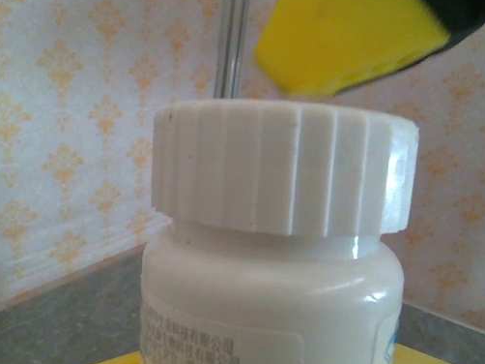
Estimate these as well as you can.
The estimated width of the ribbed white cap at (278, 167) is 1.5 centimetres.
Measured along its longest side, the ribbed white cap at (278, 167) is about 3.7 centimetres.
